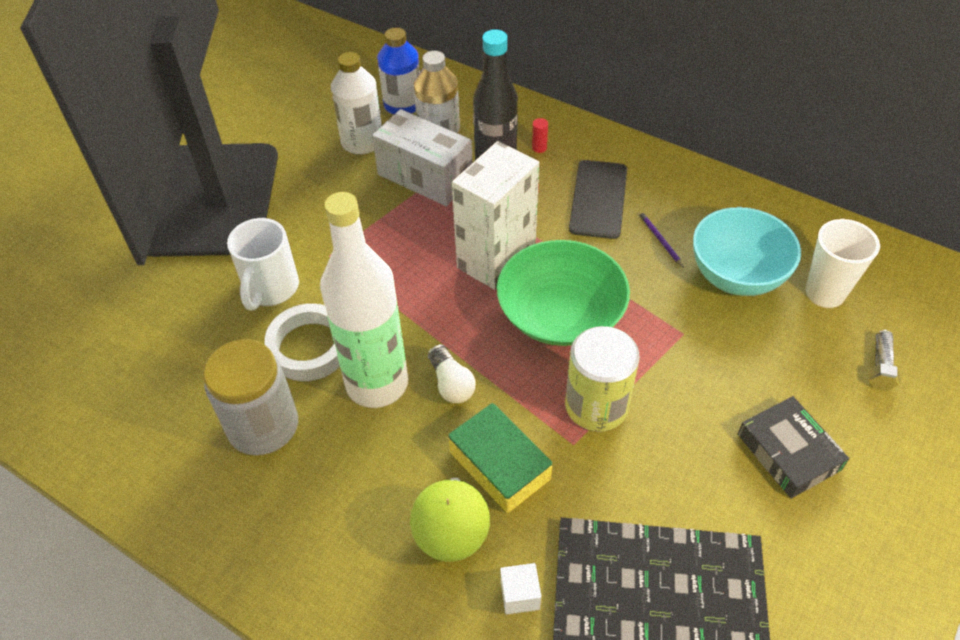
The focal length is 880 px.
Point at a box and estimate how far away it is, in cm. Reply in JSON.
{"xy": [494, 211], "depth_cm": 104.1}
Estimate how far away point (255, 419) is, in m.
0.949
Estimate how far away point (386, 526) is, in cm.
95.6
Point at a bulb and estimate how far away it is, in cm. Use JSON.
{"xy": [451, 376], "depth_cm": 102.2}
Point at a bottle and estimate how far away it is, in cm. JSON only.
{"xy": [398, 72], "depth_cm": 131.1}
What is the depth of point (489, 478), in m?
0.946
